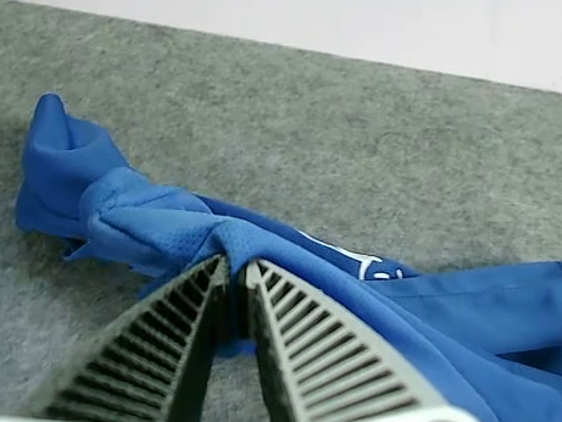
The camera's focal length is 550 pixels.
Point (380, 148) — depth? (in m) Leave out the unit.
0.362
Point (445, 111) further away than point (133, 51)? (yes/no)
yes
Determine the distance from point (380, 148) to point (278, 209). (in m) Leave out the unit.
0.091
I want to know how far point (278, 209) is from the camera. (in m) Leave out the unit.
0.315
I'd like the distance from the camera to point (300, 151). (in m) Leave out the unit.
0.340
